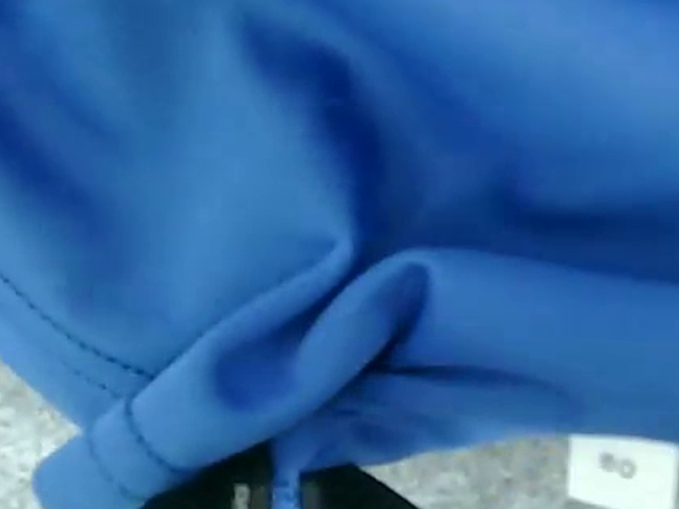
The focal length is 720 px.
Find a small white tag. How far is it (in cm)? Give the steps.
Location: (622, 476)
Edges: (567, 470), (678, 487)
Size in pixels = √((678 - 567)² + (487 - 470)²) = 112 px
Real size ≈ 1.9 cm
Depth = focal length · real size / size in pixels = 720 · 1.9 / 112 = 12.2 cm
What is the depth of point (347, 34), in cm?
9.8
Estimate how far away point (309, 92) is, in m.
0.10
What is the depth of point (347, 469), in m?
0.12
